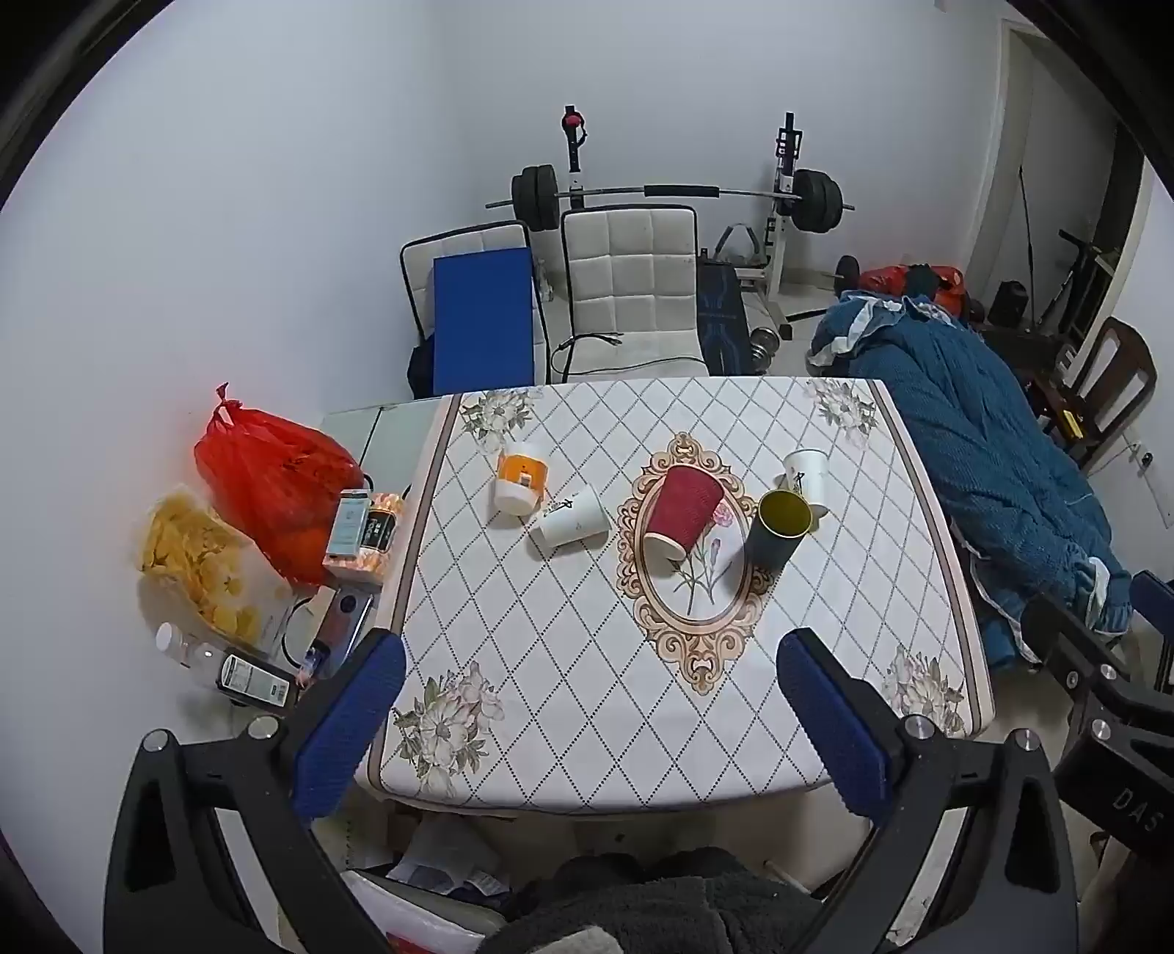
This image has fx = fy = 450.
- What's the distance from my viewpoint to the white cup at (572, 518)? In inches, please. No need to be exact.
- 24 in
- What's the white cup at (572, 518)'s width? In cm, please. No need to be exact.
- 6 cm
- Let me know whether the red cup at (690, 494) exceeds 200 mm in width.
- No
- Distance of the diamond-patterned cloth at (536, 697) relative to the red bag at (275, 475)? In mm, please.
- 506 mm
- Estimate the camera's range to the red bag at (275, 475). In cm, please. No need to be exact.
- 57 cm
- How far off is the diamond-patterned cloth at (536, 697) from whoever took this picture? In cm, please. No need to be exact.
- 53 cm
